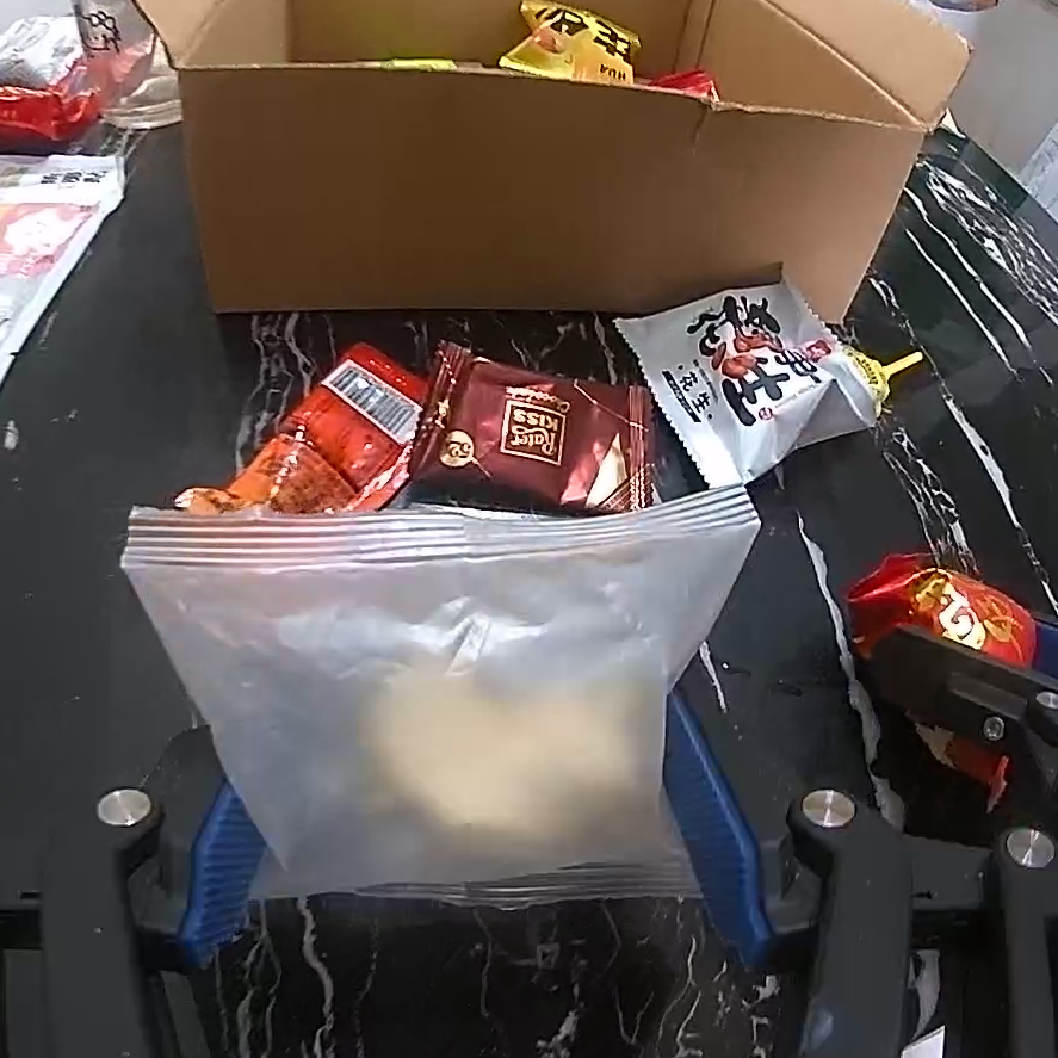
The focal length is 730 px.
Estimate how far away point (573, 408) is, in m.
0.20
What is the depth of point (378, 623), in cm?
9.3
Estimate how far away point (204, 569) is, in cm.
9.1
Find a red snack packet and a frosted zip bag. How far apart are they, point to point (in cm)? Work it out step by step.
Red snack packet: pixel (501, 435), depth ≈ 18.9 cm
Frosted zip bag: pixel (427, 693), depth ≈ 9.0 cm
Gap in the image plane ≈ 4.0 cm
Depth gap = 18.9 - 9.0 = 9.9 cm
Straight-line distance = sqrt(gap in the image plane^2 + depth gap^2) = sqrt(4.0^2 + 9.9^2) = 10.7 cm
